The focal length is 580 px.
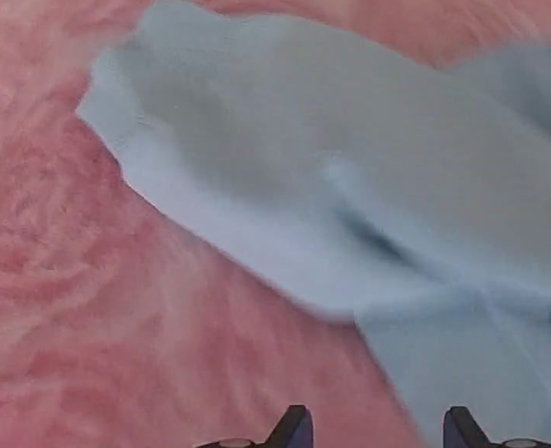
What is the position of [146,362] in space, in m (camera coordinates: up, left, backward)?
(-0.051, 0.051, -0.214)

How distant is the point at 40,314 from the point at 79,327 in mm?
17

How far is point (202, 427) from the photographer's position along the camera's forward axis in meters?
0.205

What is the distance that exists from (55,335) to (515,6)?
1.107ft

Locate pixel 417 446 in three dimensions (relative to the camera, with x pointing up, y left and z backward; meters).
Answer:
(-0.086, -0.053, -0.207)

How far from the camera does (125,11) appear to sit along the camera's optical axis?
29.0cm

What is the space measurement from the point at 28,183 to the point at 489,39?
10.61 inches

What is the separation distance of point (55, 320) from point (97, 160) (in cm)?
7.3

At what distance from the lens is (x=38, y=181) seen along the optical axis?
0.788ft

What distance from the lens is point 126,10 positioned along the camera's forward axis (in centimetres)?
29.0

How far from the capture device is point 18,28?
0.902 feet

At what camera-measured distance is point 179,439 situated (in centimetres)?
20.1

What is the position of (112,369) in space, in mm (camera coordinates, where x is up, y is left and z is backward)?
(-53, 63, -209)

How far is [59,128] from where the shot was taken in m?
0.253

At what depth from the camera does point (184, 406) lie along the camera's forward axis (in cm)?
20.8

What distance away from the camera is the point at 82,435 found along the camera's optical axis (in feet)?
0.636
